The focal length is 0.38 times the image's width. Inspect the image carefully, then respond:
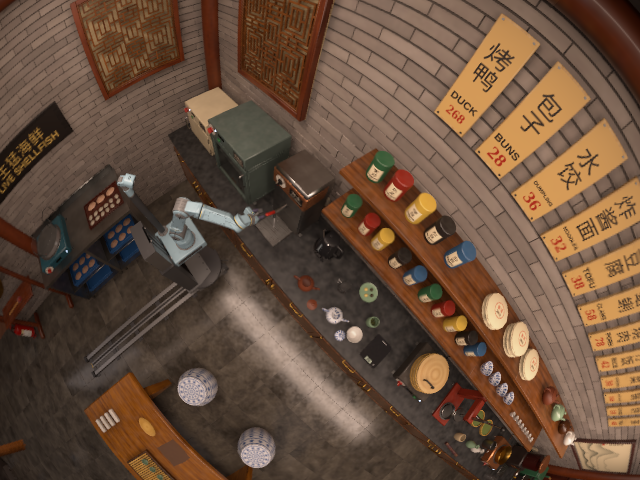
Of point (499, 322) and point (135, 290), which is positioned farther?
point (135, 290)

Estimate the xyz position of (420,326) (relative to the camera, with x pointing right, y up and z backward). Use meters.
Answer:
(0.811, -0.698, -1.771)

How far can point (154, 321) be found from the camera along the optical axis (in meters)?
2.051

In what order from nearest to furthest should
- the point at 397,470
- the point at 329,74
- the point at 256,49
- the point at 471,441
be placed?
the point at 329,74
the point at 256,49
the point at 471,441
the point at 397,470

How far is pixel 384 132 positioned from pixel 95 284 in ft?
10.365

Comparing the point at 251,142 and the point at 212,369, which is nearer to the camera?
the point at 251,142

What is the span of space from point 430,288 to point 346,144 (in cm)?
87.6

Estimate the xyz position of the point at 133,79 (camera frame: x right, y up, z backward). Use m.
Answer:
(-1.457, 1.253, -1.210)

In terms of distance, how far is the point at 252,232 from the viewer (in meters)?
1.781

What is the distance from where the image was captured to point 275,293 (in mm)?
2226

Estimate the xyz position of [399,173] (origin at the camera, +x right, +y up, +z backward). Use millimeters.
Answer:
(310, 259, -894)

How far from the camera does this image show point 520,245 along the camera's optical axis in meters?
0.761

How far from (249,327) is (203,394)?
2.807ft

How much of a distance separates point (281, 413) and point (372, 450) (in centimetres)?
116.8

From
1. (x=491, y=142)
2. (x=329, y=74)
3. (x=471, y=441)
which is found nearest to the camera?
(x=491, y=142)

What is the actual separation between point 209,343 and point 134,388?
3.189ft

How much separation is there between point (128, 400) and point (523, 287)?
2.636 m

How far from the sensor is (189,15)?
3.654 feet

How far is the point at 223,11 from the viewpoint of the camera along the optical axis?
3.654ft

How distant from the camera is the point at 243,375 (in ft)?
6.909

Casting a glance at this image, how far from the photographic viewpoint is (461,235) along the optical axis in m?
1.002

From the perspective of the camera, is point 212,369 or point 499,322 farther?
point 212,369

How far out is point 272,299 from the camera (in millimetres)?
2459
